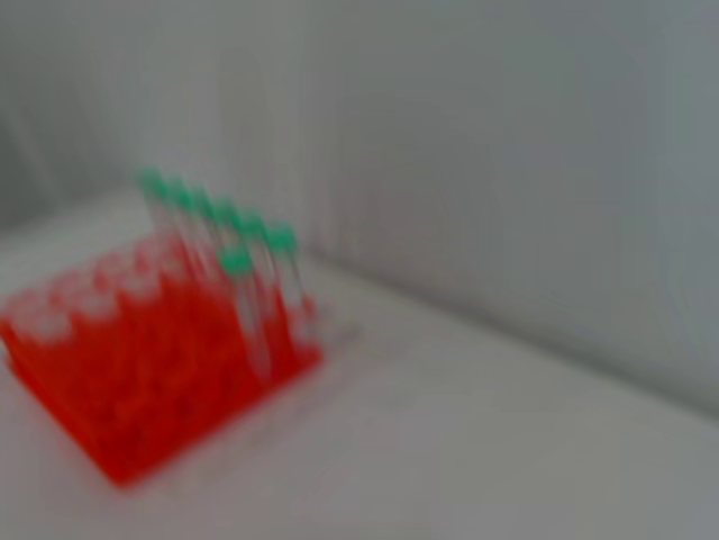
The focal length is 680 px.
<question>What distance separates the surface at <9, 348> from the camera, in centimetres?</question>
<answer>51.2 cm.</answer>
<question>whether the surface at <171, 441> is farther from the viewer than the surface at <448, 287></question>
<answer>No.</answer>
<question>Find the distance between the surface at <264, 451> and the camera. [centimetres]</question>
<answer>48.0 cm.</answer>
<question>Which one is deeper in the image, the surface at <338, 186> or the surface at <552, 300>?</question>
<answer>The surface at <338, 186>.</answer>
